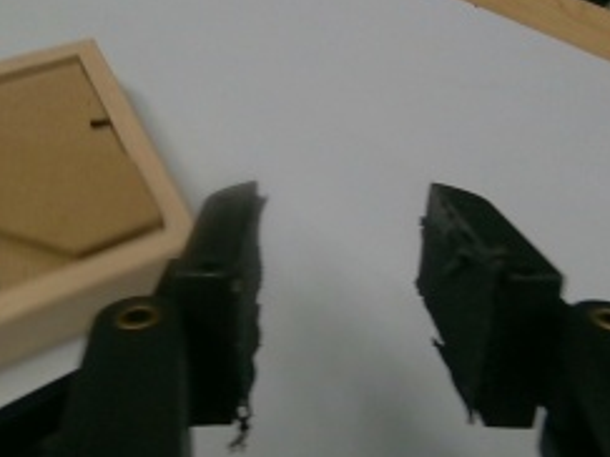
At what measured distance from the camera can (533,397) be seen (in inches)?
3.08

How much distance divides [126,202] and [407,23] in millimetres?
204

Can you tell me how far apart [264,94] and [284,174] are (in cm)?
5.3

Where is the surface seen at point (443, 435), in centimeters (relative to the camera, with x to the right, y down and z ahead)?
(4.2, 6.3, 16.9)

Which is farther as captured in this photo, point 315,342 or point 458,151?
point 458,151

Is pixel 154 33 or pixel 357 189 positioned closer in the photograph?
pixel 357 189

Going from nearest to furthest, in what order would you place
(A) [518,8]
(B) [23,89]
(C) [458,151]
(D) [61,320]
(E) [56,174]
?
1. (D) [61,320]
2. (E) [56,174]
3. (B) [23,89]
4. (C) [458,151]
5. (A) [518,8]

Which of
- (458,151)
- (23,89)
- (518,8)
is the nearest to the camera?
(23,89)

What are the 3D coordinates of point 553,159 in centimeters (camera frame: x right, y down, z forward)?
(11.2, -3.1, 24.7)

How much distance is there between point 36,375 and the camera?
169 mm

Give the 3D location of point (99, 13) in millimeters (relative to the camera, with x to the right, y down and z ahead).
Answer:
(-114, -119, 292)

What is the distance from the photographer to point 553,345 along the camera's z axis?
74 millimetres

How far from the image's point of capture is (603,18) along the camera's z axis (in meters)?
0.362

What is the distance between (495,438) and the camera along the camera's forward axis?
17.0cm

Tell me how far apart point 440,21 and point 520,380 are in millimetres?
274

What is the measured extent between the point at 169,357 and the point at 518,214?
0.636ft

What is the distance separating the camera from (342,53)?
0.284 meters

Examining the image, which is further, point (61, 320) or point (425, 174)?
point (425, 174)

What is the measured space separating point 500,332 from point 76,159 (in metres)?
0.161

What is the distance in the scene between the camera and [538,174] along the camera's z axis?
241 mm

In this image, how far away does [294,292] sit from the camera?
196mm

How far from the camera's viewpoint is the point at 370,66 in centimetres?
27.9

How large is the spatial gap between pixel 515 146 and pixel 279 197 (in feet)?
0.369
